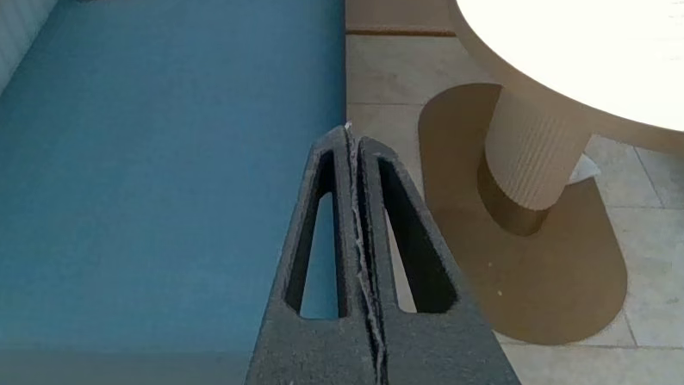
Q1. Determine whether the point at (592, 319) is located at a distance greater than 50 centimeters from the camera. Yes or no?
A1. yes

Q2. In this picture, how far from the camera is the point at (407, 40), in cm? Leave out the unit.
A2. 169.8

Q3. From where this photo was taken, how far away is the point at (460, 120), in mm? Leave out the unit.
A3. 1470

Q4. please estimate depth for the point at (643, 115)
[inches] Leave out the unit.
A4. 14.1

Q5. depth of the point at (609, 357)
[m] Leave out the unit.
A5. 1.113

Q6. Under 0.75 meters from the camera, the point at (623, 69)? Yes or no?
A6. yes

